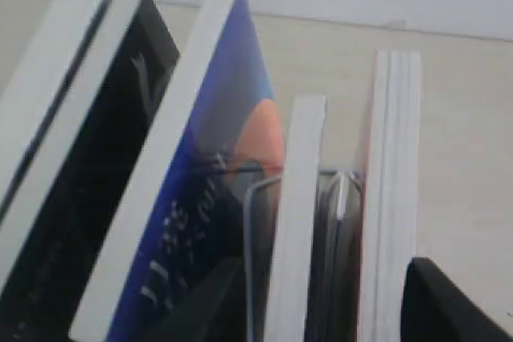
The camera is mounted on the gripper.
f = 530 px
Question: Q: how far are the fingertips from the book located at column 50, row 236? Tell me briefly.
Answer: The distance separating the book located at column 50, row 236 from the fingertips is 4.1 in.

